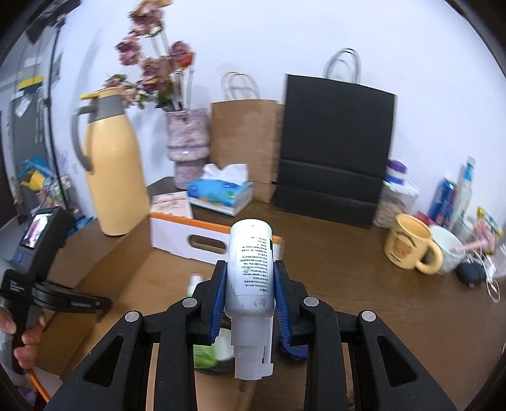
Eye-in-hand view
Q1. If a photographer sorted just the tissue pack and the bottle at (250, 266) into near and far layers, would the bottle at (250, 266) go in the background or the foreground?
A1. the foreground

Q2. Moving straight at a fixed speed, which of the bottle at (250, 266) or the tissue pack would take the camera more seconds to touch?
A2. the tissue pack

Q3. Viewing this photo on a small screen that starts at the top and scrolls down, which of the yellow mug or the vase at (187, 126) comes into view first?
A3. the vase

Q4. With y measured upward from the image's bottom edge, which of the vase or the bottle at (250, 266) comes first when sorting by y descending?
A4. the vase

